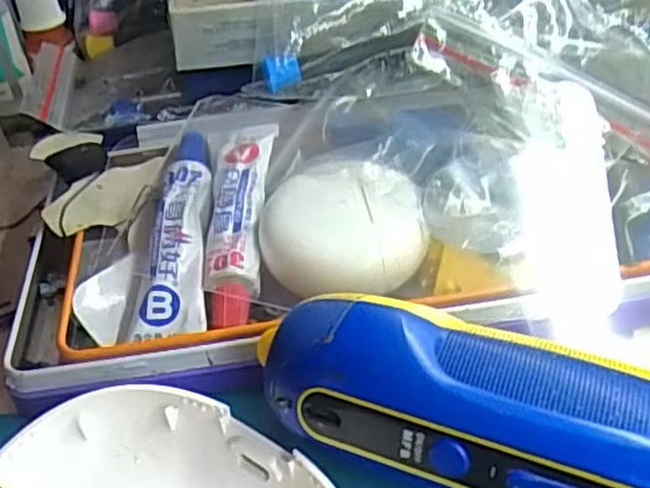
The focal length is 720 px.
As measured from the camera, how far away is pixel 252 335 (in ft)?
0.570

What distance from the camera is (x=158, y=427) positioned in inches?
6.55

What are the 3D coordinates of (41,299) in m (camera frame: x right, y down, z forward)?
(-0.085, 0.017, 0.212)

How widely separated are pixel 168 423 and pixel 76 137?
11.5 cm

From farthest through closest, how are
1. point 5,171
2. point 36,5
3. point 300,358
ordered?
point 36,5
point 5,171
point 300,358

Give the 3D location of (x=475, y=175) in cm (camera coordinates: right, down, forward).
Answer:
(4.1, -1.9, 19.8)

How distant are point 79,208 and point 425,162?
0.349 feet

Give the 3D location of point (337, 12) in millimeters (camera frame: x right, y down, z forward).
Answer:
(4, -74, 232)

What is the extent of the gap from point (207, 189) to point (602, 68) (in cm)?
11.8

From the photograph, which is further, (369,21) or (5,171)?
(5,171)

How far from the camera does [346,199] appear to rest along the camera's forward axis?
0.650 ft

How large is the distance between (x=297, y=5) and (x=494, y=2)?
2.55 inches

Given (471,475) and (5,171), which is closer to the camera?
(471,475)

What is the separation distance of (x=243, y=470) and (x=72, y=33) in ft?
0.772

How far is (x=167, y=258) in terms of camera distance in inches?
7.75

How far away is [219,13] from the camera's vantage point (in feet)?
0.762

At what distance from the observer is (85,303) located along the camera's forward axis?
0.196 m

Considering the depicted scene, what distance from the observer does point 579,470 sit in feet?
0.403

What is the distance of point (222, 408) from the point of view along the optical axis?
159 mm

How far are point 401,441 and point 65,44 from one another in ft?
0.812

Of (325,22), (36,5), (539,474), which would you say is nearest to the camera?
(539,474)

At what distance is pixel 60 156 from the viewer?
0.230m
